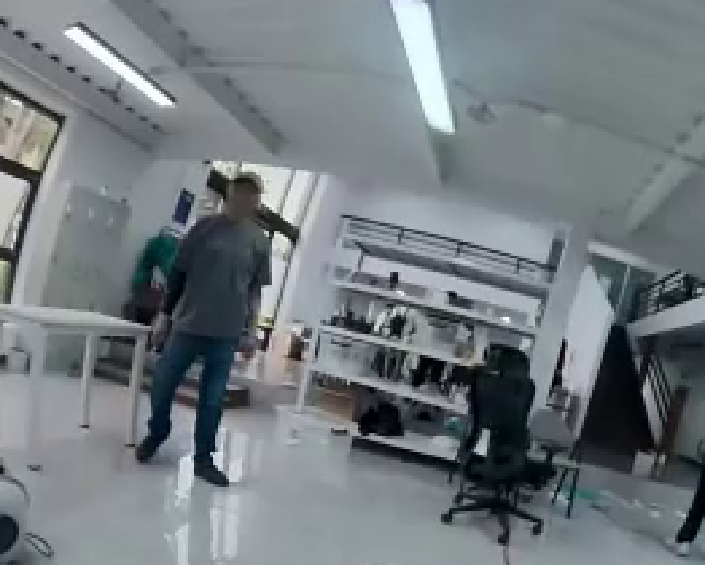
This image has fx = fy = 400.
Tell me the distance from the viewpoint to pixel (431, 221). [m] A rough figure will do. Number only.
5.12
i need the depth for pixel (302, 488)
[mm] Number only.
2473
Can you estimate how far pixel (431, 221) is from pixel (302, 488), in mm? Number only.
3535
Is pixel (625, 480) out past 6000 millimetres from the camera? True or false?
False
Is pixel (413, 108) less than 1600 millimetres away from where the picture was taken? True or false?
False
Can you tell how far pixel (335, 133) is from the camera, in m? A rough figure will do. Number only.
4.37
